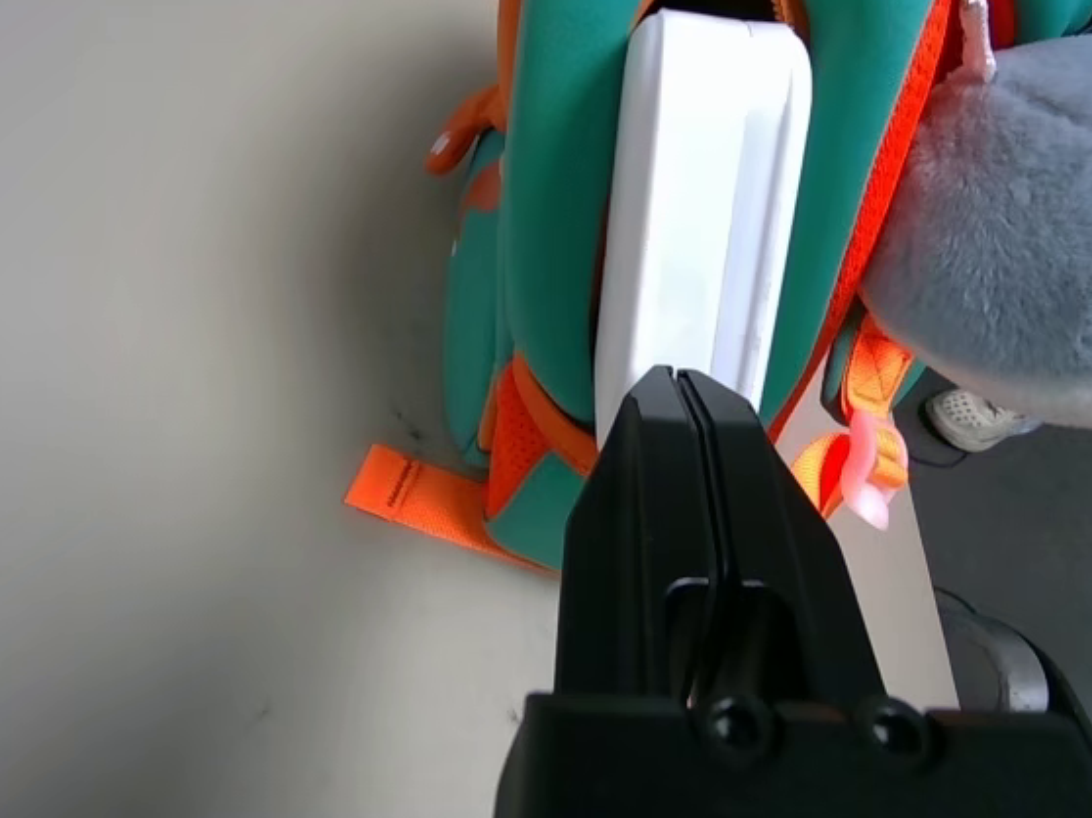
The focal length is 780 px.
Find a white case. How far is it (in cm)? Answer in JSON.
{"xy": [717, 87], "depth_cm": 11.4}
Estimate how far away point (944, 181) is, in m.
0.149
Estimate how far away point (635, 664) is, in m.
0.072
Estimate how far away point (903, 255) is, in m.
0.156
